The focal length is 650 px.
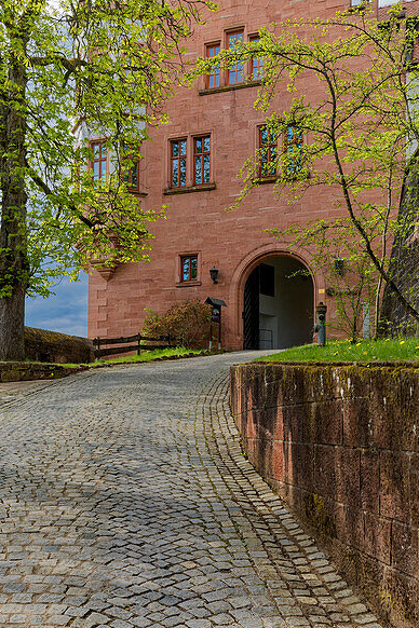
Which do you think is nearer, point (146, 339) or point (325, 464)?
point (325, 464)

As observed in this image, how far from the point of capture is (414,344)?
5703 millimetres

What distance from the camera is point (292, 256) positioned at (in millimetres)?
25874

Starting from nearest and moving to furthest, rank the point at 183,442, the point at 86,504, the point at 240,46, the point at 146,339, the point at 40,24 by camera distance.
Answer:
the point at 86,504
the point at 183,442
the point at 240,46
the point at 40,24
the point at 146,339

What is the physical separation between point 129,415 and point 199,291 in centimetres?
1668

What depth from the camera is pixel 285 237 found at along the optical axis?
81.3 ft

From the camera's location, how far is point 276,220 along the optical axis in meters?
25.1

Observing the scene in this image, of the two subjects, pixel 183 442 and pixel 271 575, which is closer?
pixel 271 575

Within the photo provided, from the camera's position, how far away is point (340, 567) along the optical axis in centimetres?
425

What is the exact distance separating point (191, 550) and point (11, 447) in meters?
3.69

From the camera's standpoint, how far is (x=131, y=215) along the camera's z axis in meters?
17.0

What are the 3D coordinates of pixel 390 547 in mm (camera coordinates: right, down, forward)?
(1019, 1315, 3534)

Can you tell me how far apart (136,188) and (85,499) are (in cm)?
2311

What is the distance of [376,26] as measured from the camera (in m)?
10.7

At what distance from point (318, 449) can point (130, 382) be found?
863 centimetres

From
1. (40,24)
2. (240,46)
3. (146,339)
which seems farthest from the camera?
(146,339)

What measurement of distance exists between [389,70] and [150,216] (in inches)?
331

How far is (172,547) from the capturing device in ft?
15.0

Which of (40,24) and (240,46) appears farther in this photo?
(40,24)

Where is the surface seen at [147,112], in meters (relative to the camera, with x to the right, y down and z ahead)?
(-2.57, -8.16, 28.27)

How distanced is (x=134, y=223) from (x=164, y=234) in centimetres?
910

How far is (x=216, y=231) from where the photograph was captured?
2612 centimetres

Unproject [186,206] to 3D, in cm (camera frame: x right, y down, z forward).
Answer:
(-93, -418, 2688)
